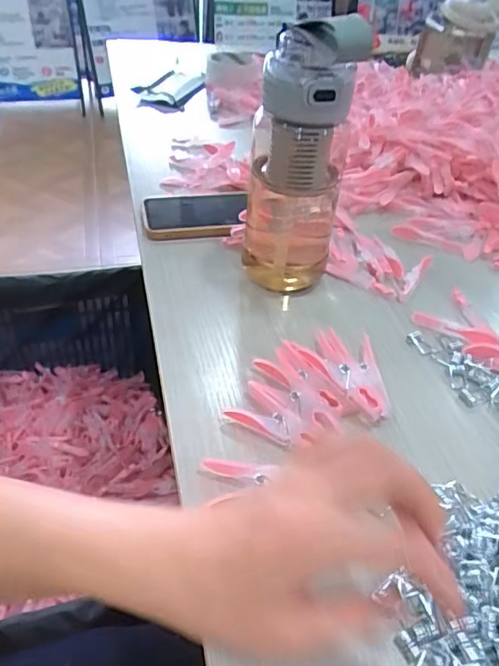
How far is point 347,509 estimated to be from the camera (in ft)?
0.754

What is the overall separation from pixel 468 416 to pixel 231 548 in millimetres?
248

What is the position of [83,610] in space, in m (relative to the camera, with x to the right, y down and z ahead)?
(-0.186, 0.309, 0.598)

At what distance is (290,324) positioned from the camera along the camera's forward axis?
47.8 centimetres

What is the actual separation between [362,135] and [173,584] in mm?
590

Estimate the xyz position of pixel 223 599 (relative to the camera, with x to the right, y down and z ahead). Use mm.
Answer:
(-11, 114, 229)

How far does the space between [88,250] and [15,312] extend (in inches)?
27.84

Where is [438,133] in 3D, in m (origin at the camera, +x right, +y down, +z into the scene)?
(0.231, -0.245, 0.654)

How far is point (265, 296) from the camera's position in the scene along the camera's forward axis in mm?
502

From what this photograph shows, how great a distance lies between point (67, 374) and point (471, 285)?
900mm

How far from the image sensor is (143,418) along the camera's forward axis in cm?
106.7

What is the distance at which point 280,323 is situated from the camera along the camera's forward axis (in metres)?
0.475

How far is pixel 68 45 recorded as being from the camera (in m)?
2.337

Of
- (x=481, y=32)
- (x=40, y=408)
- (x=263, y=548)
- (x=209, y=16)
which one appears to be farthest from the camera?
(x=209, y=16)

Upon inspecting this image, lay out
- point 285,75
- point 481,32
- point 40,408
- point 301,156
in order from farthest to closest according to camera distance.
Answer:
point 40,408 > point 481,32 > point 301,156 > point 285,75

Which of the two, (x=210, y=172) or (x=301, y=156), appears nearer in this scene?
(x=301, y=156)

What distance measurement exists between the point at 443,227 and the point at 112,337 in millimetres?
804

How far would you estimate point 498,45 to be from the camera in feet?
3.020

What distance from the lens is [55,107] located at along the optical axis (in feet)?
8.106

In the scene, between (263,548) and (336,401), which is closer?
(263,548)

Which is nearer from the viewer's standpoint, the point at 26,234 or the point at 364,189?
the point at 364,189

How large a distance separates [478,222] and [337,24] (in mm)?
335

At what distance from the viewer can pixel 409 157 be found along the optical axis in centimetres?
64.6
